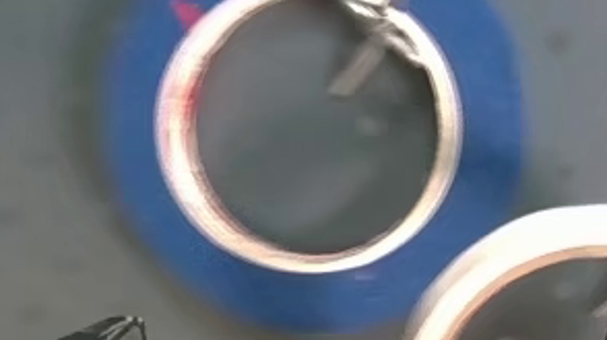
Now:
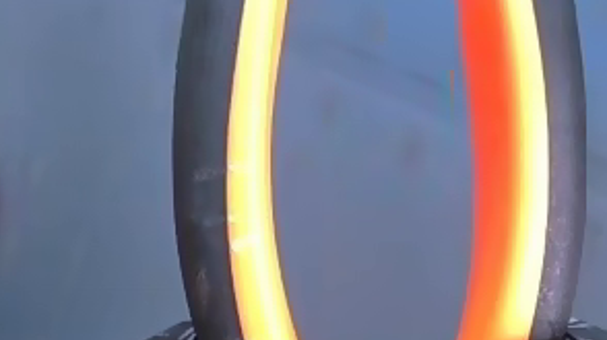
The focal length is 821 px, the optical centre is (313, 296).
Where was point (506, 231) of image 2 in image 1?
out of view
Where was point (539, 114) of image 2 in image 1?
out of view
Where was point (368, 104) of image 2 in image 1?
out of view
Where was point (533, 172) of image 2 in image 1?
out of view
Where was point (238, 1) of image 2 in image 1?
out of view
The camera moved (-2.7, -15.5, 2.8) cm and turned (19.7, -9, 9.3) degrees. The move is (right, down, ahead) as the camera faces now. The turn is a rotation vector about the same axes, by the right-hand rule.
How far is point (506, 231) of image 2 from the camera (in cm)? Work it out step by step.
Same point in image 1: out of view, so can't triangulate
Estimated depth ≈ 12.2 cm
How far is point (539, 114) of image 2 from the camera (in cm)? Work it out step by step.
Same point in image 1: out of view, so can't triangulate
Estimated depth ≈ 12.0 cm
